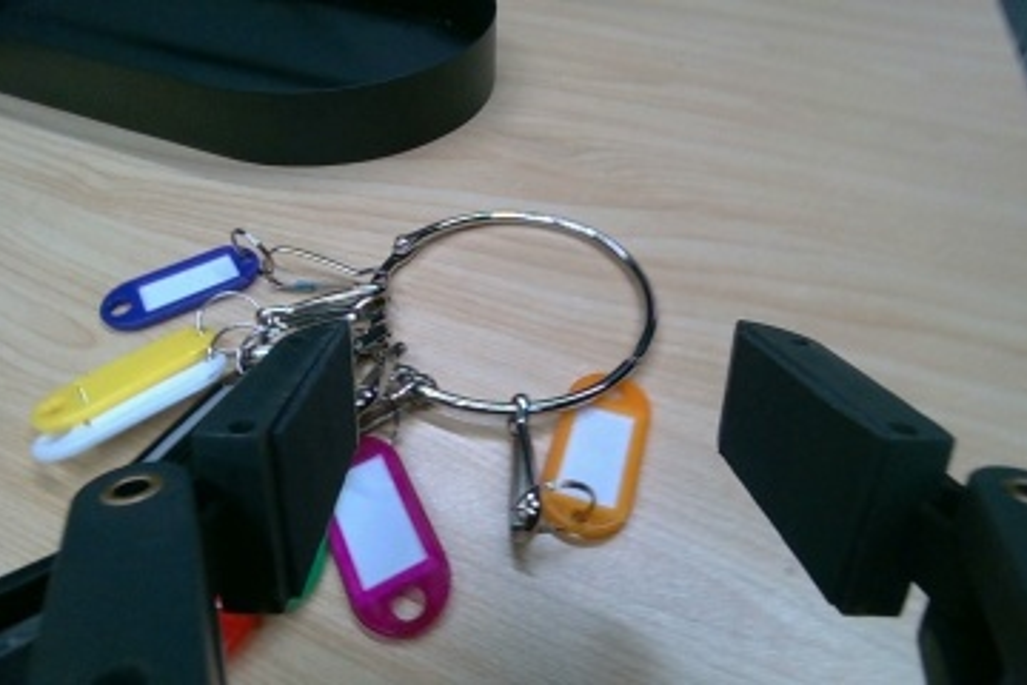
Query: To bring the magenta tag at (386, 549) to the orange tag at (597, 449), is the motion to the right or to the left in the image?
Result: Right.
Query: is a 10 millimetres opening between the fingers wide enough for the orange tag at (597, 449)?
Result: No.
